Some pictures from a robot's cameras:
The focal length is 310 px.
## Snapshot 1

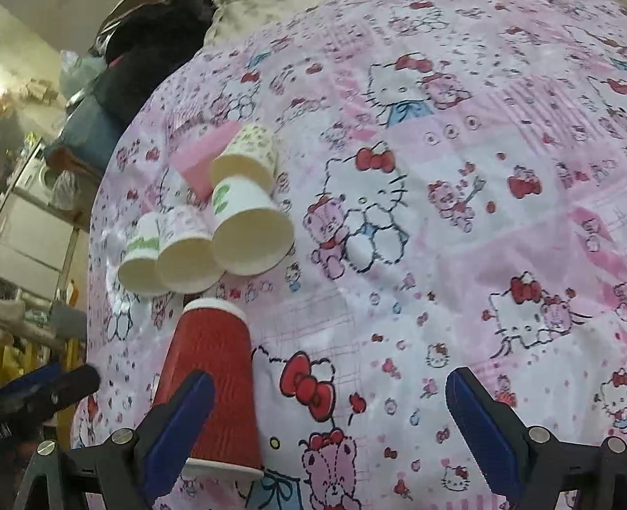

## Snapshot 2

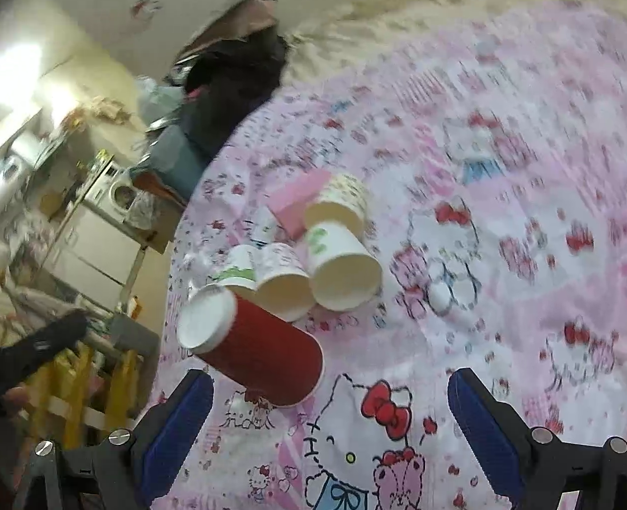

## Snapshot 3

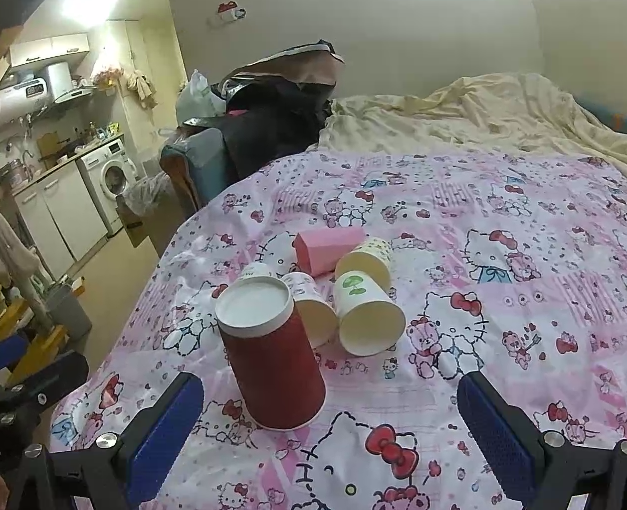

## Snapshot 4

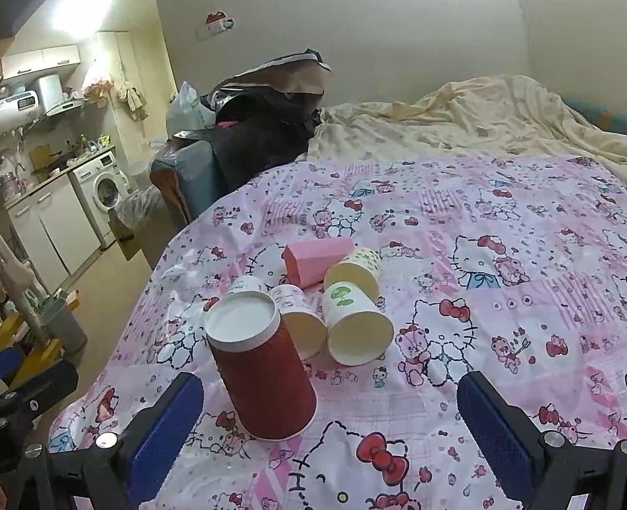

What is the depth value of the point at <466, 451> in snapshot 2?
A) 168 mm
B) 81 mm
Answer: A)
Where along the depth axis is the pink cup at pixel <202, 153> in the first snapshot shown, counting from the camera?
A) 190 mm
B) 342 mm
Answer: B)
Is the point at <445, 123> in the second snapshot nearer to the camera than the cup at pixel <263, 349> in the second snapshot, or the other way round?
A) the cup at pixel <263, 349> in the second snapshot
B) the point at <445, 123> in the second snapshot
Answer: A)
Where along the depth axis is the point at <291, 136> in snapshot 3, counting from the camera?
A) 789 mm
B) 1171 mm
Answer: B)
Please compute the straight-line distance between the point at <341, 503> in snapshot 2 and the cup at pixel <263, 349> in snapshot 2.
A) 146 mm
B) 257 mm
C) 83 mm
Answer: A)
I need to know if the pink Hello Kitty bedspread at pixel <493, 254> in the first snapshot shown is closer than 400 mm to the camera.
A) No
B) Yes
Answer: B)
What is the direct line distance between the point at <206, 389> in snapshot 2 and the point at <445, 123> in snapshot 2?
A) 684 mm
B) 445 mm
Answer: B)
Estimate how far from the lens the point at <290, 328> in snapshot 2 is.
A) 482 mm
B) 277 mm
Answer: B)
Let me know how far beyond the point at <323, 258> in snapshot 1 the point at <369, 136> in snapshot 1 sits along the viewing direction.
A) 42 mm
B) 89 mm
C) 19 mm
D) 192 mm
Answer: A)
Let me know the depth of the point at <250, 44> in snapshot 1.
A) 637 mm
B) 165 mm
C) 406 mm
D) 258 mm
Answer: A)
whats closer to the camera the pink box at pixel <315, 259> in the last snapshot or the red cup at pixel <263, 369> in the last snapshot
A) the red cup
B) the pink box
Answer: A)
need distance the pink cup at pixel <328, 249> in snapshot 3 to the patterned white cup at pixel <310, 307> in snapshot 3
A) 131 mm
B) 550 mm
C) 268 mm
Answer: A)
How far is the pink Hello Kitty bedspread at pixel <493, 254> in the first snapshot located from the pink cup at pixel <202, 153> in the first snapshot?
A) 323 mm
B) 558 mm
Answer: A)
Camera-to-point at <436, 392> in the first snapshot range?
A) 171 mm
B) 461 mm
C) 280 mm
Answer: A)
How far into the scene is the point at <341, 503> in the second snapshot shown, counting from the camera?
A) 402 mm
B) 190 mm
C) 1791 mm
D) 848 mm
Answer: B)
